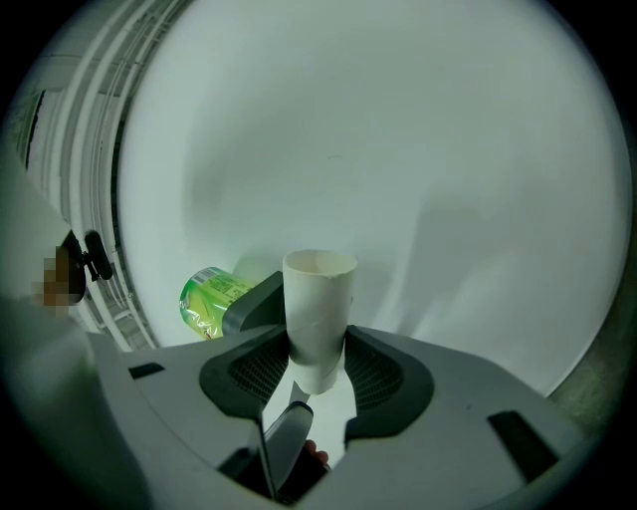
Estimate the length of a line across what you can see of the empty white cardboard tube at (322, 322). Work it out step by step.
Actual size ≈ 3.5 cm
Edge pixels: (285, 318), (347, 326)
Size in pixels = √((347 - 285)² + (326 - 318)²) = 63 px
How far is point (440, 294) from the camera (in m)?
0.128
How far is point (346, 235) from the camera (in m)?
0.144
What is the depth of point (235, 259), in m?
0.202
